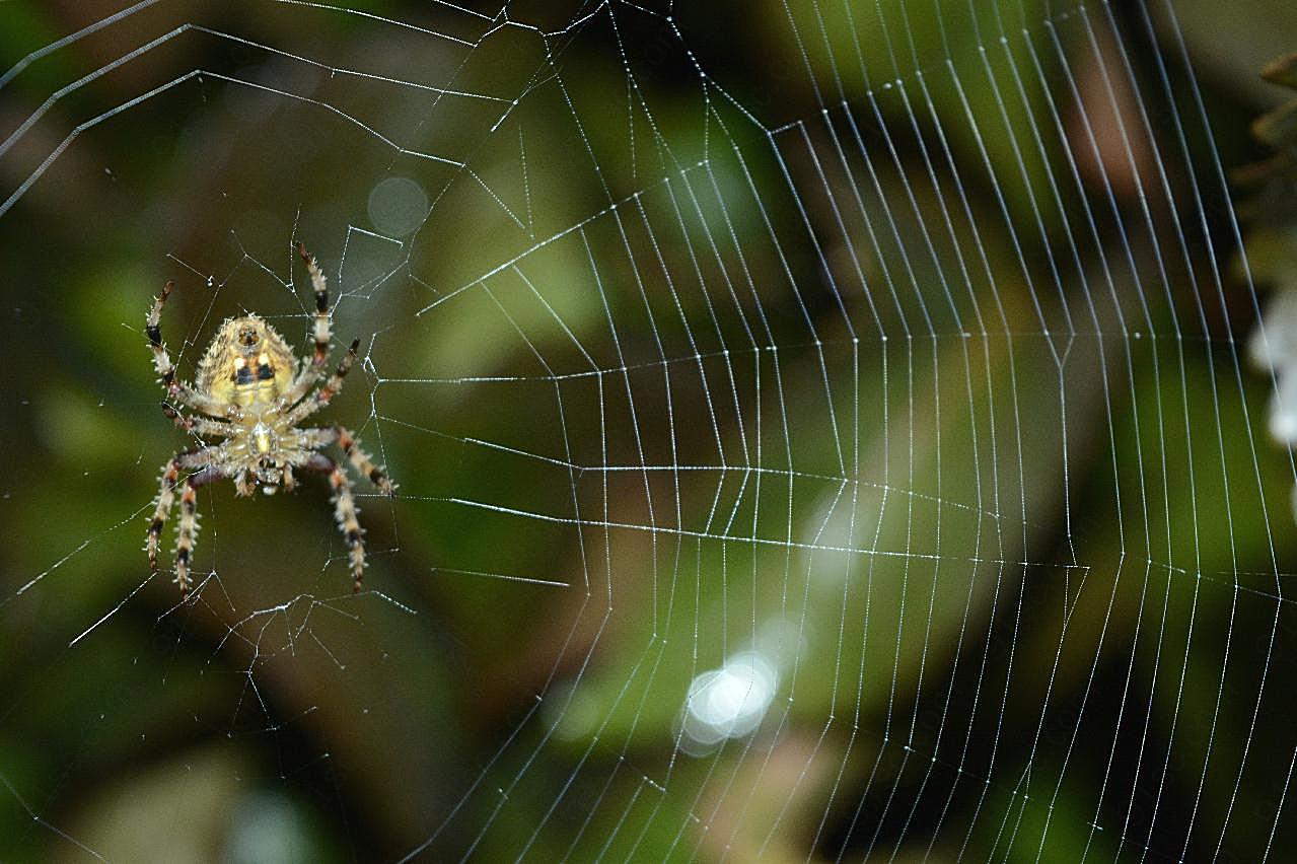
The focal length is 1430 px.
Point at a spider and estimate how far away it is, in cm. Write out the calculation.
Location: (255, 422)
Opposite edges: (185, 598), (298, 242)
Apparent size = √((298 − 185)² + (598 − 242)²) = 374 px
Physical size ≈ 2.6 cm
Depth = focal length × physical size ÷ apparent size = 1430 × 2.6 ÷ 374 = 9.9 cm
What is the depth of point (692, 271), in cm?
10.0
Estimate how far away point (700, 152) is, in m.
0.100
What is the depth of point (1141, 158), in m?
0.093
